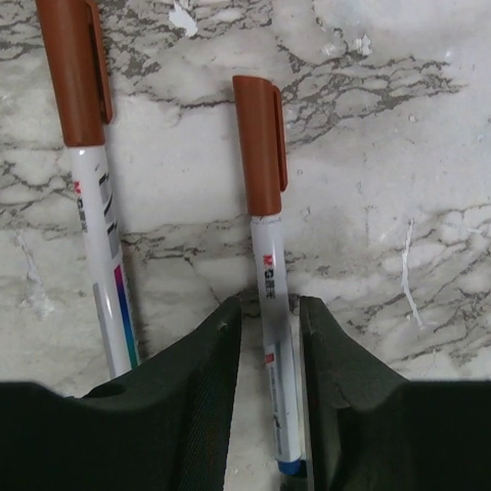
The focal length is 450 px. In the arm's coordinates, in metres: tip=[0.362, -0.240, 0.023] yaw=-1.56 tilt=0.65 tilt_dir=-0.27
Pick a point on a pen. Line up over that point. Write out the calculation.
Pen: pixel (257, 96)
Spot straight below the gripper: (270, 306)
Offset right in the image ~ -0.004 m
Offset up in the image ~ 0.067 m
Image right, in the arm's axes = (cos(yaw), sin(yaw)) = (cos(-1.56), sin(-1.56)) = (0.011, -1.000)
Image up, in the arm's axes = (-sin(yaw), cos(yaw)) = (1.000, 0.011)
Move = offset right * image right + offset up * image up = -0.004 * (0.011, -1.000) + 0.067 * (1.000, 0.011) = (0.067, 0.005) m
New position = tip + move = (0.362, -0.240) + (0.067, 0.005) = (0.429, -0.235) m
Distance to move = sqrt(0.067**2 + 0.005**2) = 0.067 m
Lined up before moving (within 0.02 m)? 0.067 >= 0.02, so no
